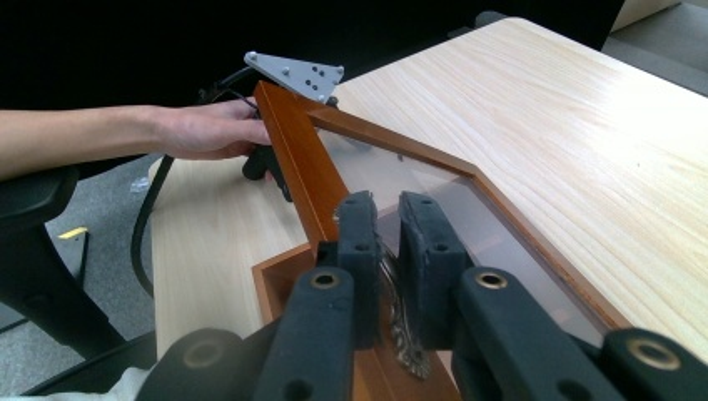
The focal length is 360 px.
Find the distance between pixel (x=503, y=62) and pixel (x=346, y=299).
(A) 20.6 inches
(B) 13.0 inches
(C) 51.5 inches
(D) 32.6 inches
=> (A) 20.6 inches
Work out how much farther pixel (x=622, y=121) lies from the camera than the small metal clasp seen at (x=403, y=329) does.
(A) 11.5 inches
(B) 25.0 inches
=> (A) 11.5 inches
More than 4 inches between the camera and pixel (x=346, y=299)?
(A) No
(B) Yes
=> (A) No
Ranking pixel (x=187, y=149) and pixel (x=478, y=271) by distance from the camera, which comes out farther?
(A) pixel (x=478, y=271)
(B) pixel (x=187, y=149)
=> (B) pixel (x=187, y=149)
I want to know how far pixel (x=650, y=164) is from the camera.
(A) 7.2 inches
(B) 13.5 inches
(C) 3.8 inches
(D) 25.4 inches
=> (B) 13.5 inches
